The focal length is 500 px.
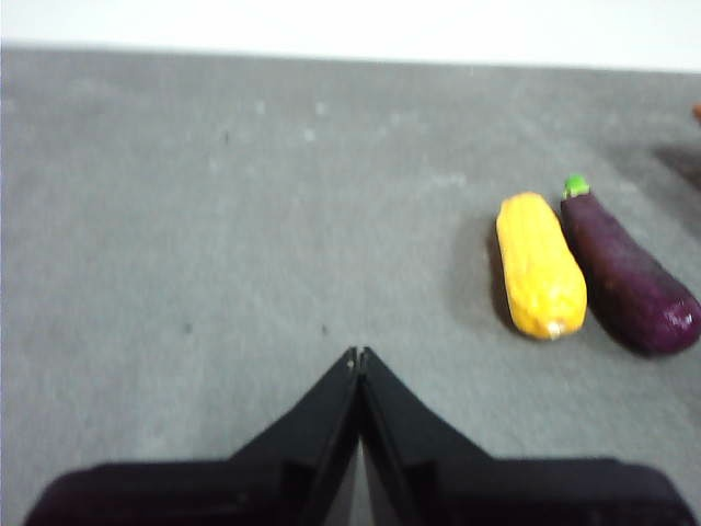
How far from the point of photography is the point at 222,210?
35.1 centimetres

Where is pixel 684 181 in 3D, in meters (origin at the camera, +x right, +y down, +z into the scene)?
(0.292, -0.074, 0.449)

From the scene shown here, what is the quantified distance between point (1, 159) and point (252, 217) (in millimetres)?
206

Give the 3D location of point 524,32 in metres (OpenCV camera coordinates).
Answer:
(0.227, -0.318, 0.688)

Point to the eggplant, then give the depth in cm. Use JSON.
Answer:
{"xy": [629, 276], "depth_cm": 27.9}

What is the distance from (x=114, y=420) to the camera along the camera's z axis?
0.216 meters

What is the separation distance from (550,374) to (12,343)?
0.888 ft

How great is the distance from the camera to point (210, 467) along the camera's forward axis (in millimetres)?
57

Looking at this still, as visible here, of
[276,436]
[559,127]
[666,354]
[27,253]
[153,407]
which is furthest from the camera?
[559,127]

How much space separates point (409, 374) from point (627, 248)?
0.513ft

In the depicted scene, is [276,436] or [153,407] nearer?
[276,436]

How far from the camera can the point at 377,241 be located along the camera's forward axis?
1.109 feet

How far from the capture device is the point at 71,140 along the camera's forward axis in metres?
0.412

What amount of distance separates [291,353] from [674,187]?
0.378 meters

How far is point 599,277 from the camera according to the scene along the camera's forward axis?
0.992ft

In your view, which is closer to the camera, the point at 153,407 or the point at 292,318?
the point at 153,407

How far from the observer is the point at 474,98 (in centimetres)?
57.5

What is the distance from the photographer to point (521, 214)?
1.058 feet
